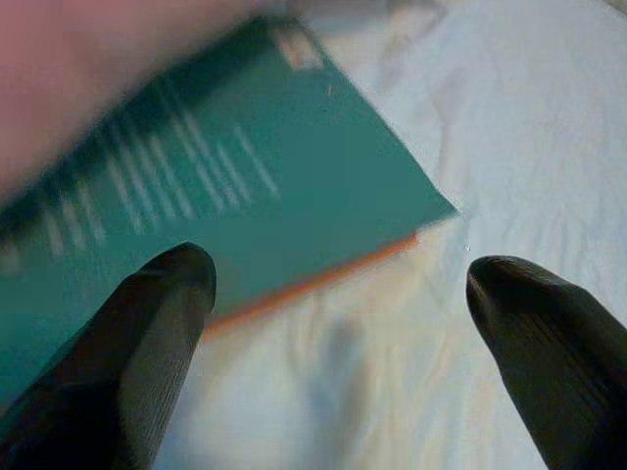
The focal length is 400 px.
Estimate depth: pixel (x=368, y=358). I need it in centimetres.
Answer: 16.2 cm.
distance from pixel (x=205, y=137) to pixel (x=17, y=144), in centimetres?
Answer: 7.3 cm.
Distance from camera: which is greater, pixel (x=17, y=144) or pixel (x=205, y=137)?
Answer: Pixel (x=205, y=137).
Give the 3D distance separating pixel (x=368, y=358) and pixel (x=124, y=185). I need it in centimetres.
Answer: 11.2 cm.
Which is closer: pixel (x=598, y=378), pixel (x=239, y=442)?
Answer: Pixel (x=598, y=378).
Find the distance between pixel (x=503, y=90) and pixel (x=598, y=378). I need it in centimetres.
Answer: 31.9 cm.
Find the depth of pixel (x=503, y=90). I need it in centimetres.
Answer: 32.4 cm.
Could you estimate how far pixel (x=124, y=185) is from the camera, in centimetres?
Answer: 12.8 cm.
